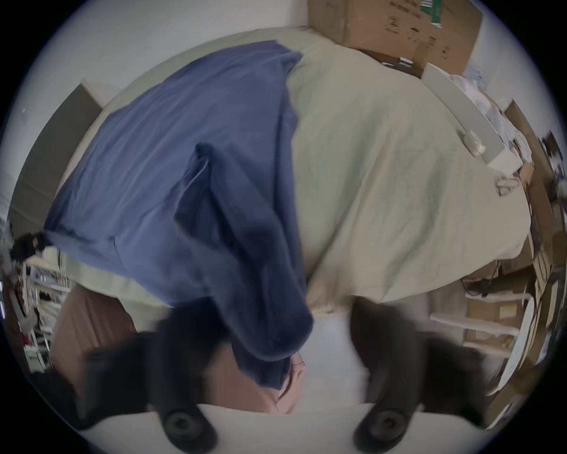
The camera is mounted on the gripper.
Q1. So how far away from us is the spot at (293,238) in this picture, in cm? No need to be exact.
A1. 12 cm

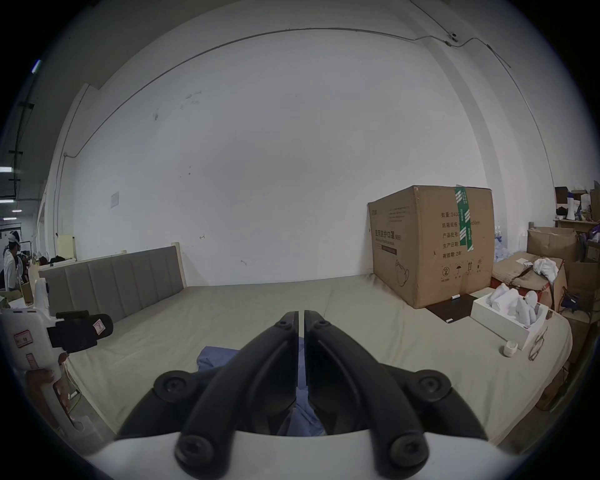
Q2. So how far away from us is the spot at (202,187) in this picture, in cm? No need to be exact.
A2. 123 cm

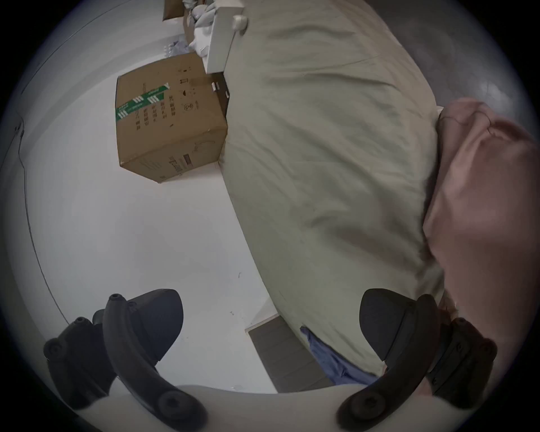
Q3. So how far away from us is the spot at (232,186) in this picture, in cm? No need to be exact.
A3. 72 cm

